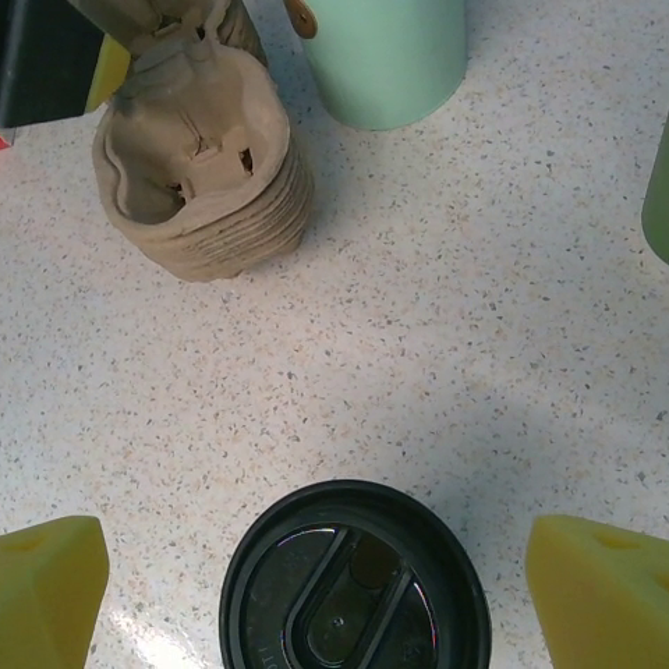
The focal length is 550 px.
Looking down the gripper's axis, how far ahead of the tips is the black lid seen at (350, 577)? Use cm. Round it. About 5 cm.
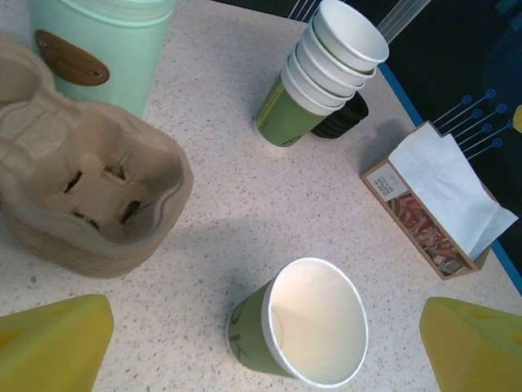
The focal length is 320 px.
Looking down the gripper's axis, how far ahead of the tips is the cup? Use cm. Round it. About 14 cm.
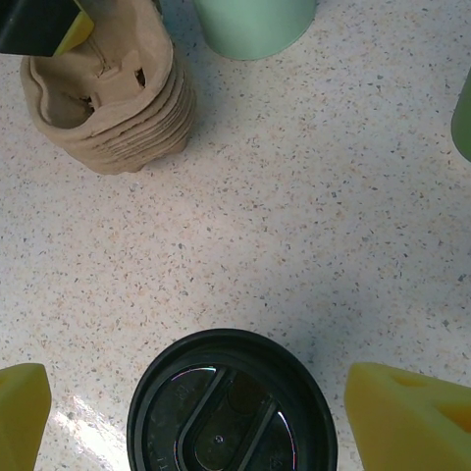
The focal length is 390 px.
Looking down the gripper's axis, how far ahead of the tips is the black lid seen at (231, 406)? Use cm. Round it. About 4 cm.
